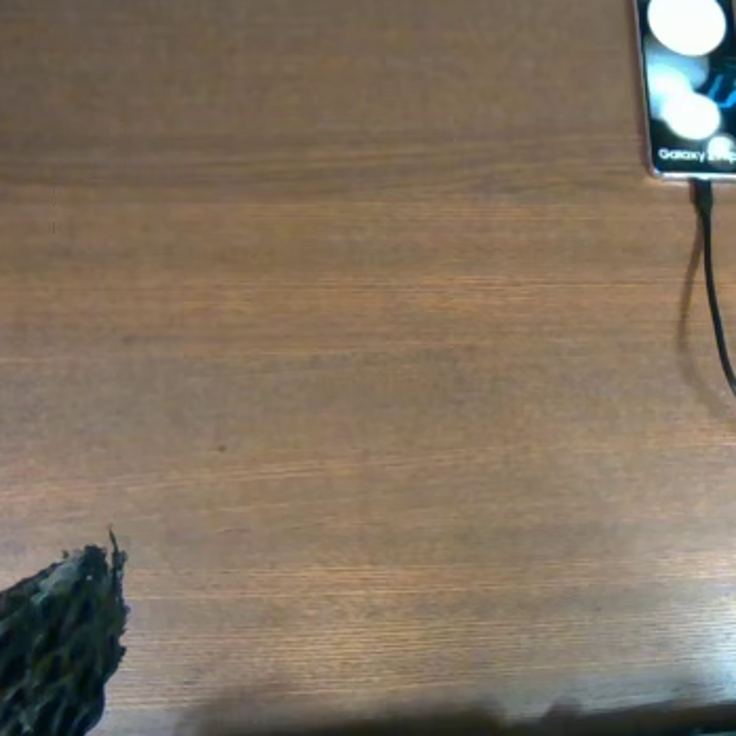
the phone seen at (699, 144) distance from viewpoint (m) = 0.452
sideways offset of the phone from fingertips (m) = right 0.161
